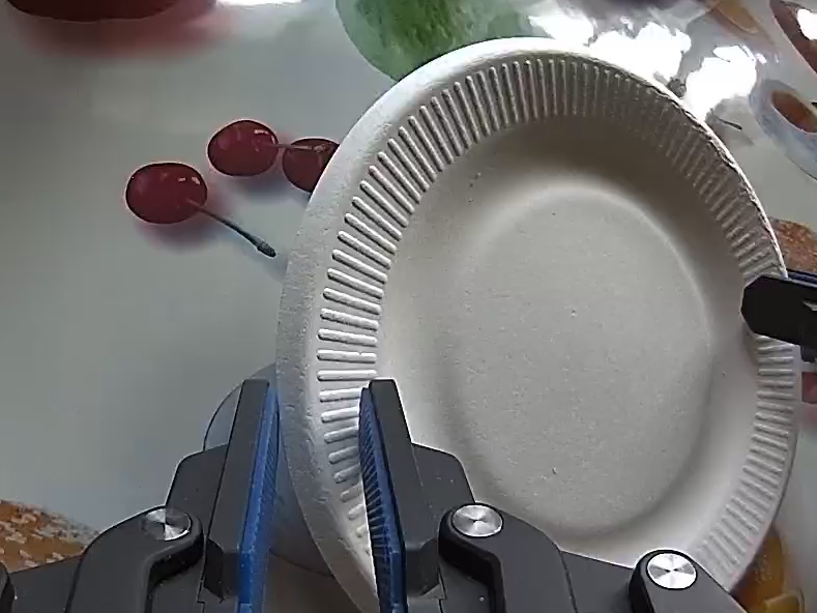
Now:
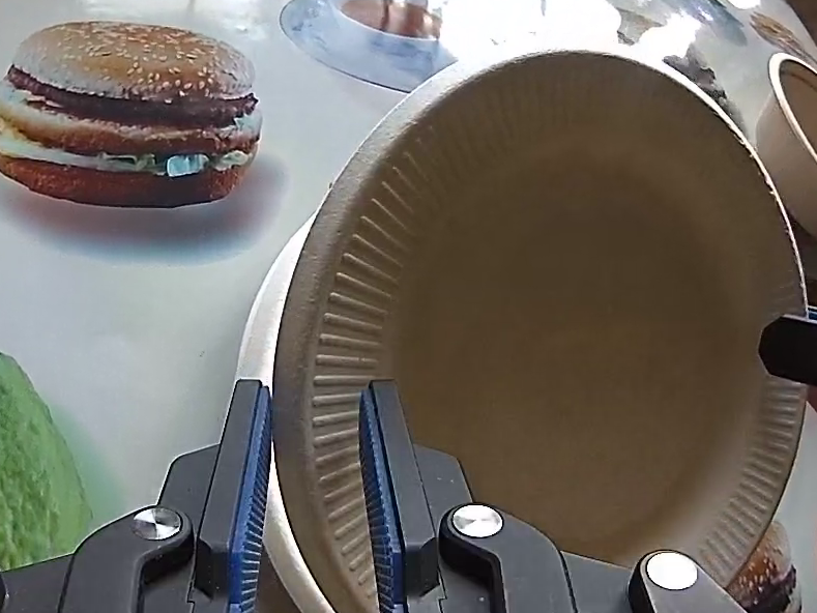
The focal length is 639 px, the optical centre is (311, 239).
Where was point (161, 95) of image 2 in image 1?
out of view
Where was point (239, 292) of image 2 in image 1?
out of view
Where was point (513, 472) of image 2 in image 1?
out of view
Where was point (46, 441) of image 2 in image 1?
out of view
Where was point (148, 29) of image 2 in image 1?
out of view
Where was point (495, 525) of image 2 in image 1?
on the gripper
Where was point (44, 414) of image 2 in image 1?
out of view
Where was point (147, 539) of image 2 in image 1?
on the gripper
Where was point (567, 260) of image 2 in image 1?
out of view
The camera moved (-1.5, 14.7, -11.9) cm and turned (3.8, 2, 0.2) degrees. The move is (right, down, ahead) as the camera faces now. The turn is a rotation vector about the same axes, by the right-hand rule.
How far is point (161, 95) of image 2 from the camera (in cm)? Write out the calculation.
Match in image 1: out of view, so can't triangulate
Estimated depth ≈ 21.2 cm
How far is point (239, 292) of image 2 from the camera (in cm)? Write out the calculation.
Match in image 1: out of view, so can't triangulate
Estimated depth ≈ 18.4 cm
